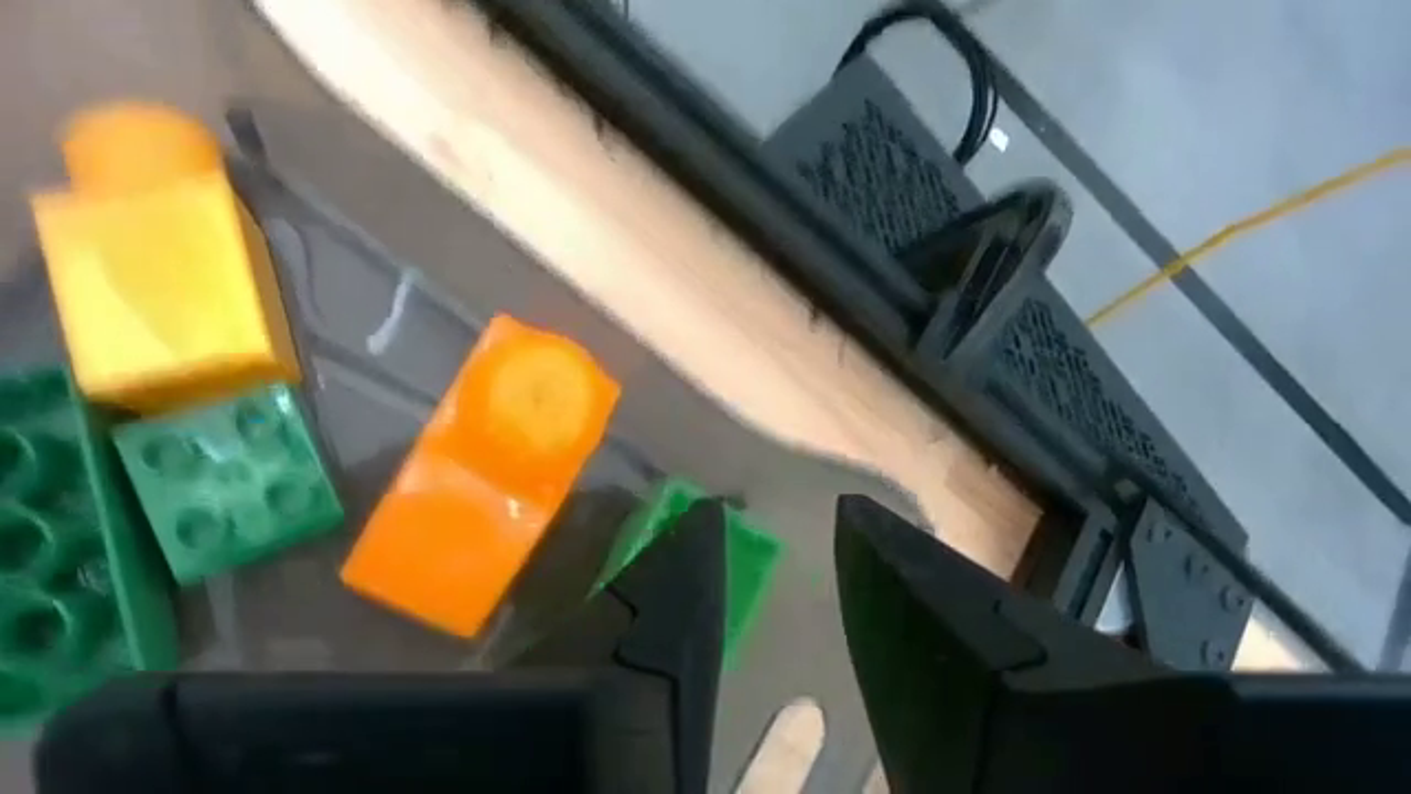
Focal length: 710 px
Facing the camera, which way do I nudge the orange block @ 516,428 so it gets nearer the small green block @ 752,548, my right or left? Left.
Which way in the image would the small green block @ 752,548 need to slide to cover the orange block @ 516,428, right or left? Left.
